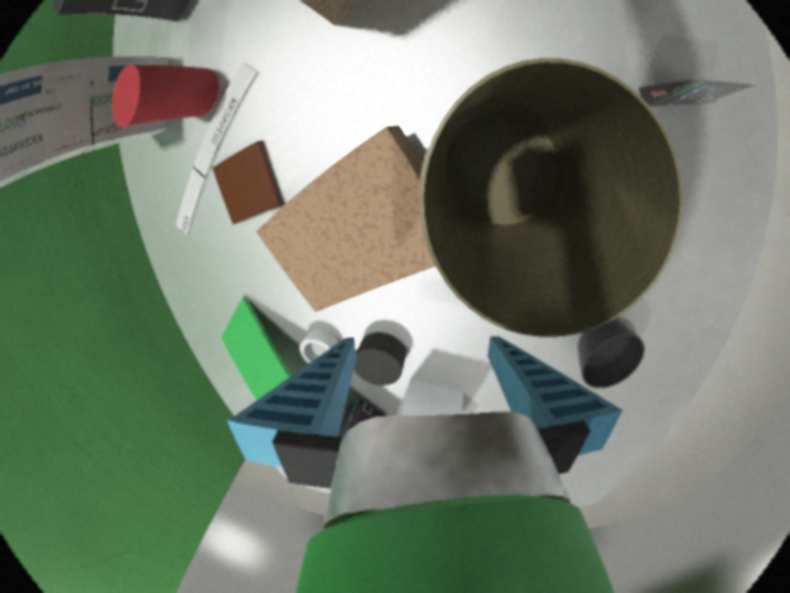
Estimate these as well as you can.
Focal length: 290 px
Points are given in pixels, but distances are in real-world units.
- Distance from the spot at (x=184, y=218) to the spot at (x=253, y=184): 4.3 in
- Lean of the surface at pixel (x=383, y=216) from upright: 80°
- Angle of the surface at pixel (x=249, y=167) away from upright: 90°
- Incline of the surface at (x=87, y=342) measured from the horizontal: 90°
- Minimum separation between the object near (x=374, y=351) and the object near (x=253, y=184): 5.2 in
